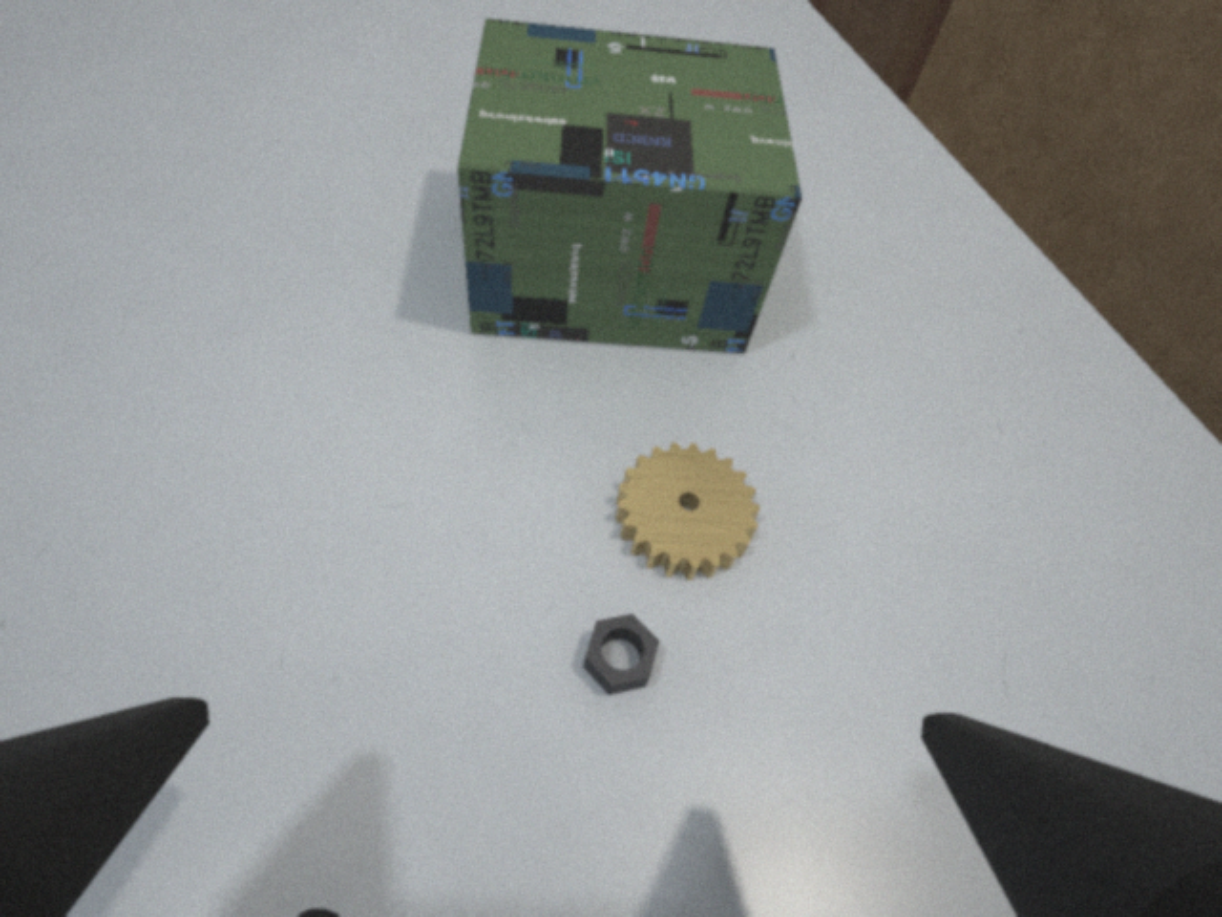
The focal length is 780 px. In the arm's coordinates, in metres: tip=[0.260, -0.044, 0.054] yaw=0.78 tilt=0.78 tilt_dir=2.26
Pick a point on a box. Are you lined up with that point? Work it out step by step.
Box: pixel (623, 186)
Spot straight below the gripper: (550, 796)
Error right in the image ~ 0.008 m
Error up in the image ~ 0.134 m
Image right, in the arm's axes = (cos(yaw), sin(yaw)) = (cos(0.78), sin(0.78)) = (0.711, 0.703)
Image up, in the arm's axes = (-sin(yaw), cos(yaw)) = (-0.703, 0.711)
Move = error right * image right + error up * image up = 0.008 * (0.711, 0.703) + 0.134 * (-0.703, 0.711) = (-0.089, 0.101) m
Target = tip + move = (0.260, -0.044) + (-0.089, 0.101) = (0.171, 0.057) m
Length of the move = sqrt((-0.089)**2 + 0.101**2) = 0.135 m
Lined up (within 0.02 m)? 0.135 >= 0.02, so no
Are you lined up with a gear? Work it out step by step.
Gear: pixel (695, 530)
Spot straight below the gripper: (550, 796)
Error right in the image ~ 0.034 m
Error up in the image ~ 0.065 m
Image right, in the arm's axes = (cos(yaw), sin(yaw)) = (cos(0.78), sin(0.78)) = (0.711, 0.703)
Image up, in the arm's axes = (-sin(yaw), cos(yaw)) = (-0.703, 0.711)
Move = error right * image right + error up * image up = 0.034 * (0.711, 0.703) + 0.065 * (-0.703, 0.711) = (-0.022, 0.070) m
Target = tip + move = (0.260, -0.044) + (-0.022, 0.070) = (0.238, 0.026) m
Length of the move = sqrt((-0.022)**2 + 0.070**2) = 0.073 m
Lined up (within 0.02 m)? 0.073 >= 0.02, so no
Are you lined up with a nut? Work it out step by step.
Nut: pixel (625, 633)
Spot straight below the gripper: (550, 796)
Error right in the image ~ 0.016 m
Error up in the image ~ 0.038 m
Image right, in the arm's axes = (cos(yaw), sin(yaw)) = (cos(0.78), sin(0.78)) = (0.711, 0.703)
Image up, in the arm's axes = (-sin(yaw), cos(yaw)) = (-0.703, 0.711)
Move = error right * image right + error up * image up = 0.016 * (0.711, 0.703) + 0.038 * (-0.703, 0.711) = (-0.015, 0.038) m
Target = tip + move = (0.260, -0.044) + (-0.015, 0.038) = (0.245, -0.006) m
Length of the move = sqrt((-0.015)**2 + 0.038**2) = 0.041 m
Lined up (within 0.02 m)? 0.041 >= 0.02, so no
